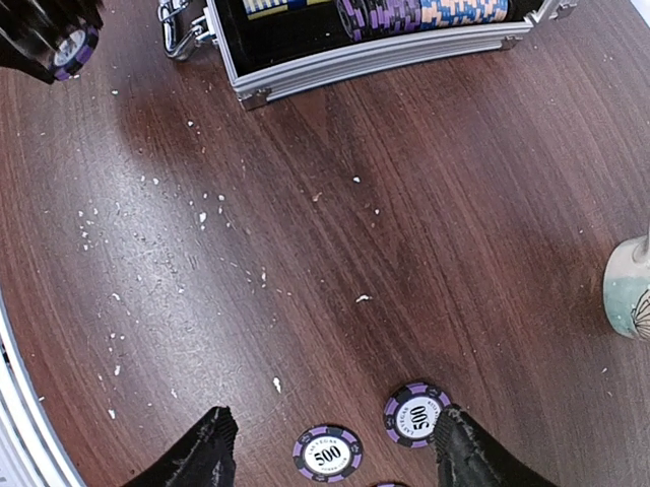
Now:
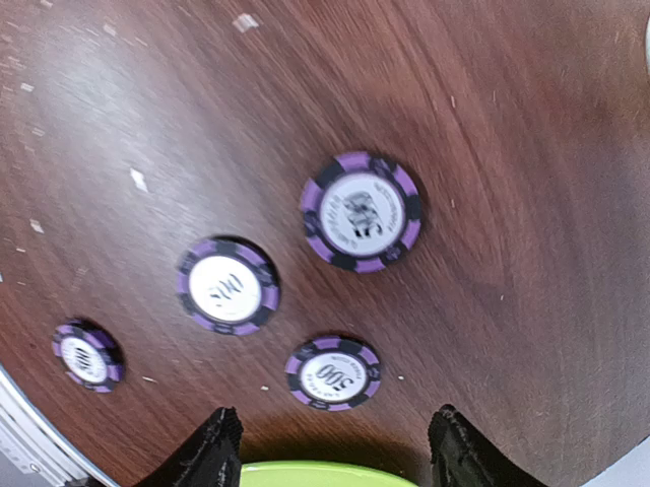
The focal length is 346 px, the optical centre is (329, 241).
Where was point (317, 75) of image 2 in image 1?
[401, 337]
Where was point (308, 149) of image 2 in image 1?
[391, 379]
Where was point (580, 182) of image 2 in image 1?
[547, 384]
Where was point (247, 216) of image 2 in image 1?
[349, 414]
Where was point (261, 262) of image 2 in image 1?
[354, 440]
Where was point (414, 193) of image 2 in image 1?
[449, 405]
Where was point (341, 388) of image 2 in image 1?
out of view
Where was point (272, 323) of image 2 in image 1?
[352, 475]
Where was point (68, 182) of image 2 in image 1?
[214, 371]
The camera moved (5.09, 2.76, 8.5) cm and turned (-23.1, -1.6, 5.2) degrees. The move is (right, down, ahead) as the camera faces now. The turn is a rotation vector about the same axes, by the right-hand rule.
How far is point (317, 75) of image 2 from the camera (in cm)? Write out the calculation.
Same point in image 1: (401, 337)
Lens distortion: too large to triangulate
Depth ≈ 10.5 cm
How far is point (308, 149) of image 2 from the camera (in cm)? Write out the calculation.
Same point in image 1: (391, 379)
Lens distortion: too large to triangulate
Depth ≈ 11.2 cm
